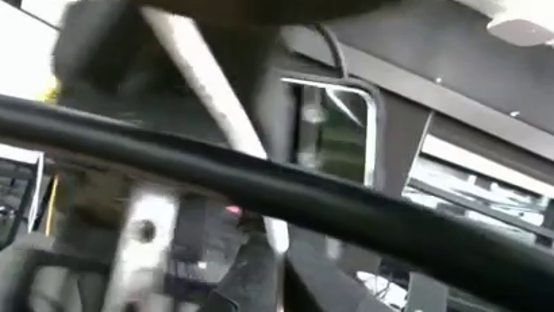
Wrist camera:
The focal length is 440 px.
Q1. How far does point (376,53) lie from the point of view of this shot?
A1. ~3.498 meters

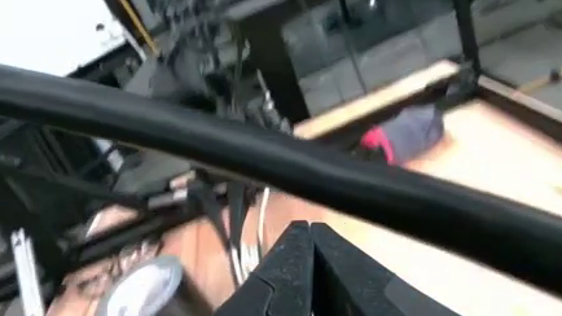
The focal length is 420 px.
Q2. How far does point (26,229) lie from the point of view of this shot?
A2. ~0.643 meters

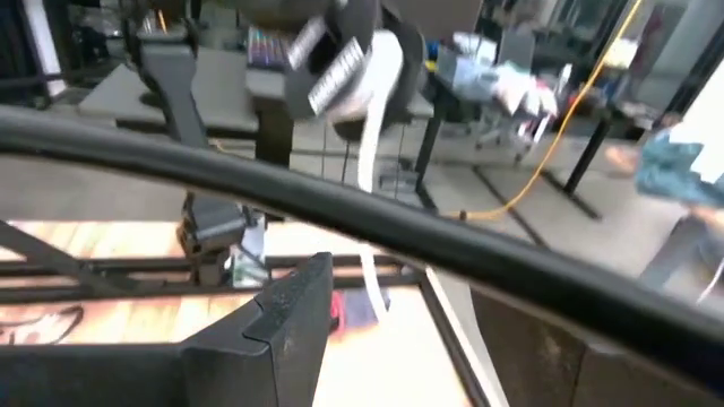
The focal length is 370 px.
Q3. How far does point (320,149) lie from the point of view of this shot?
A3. ~2.869 meters

